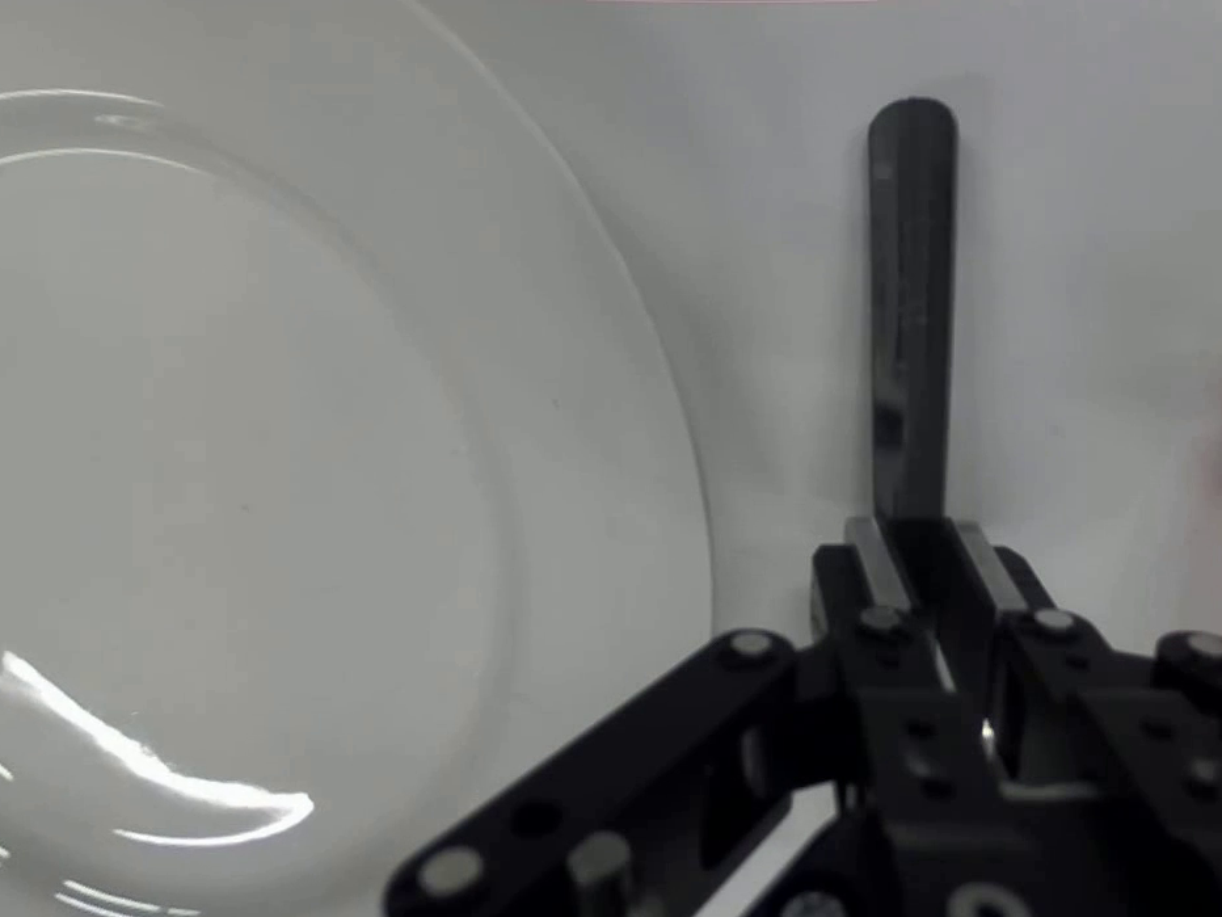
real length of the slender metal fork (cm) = 8
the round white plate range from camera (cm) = 17
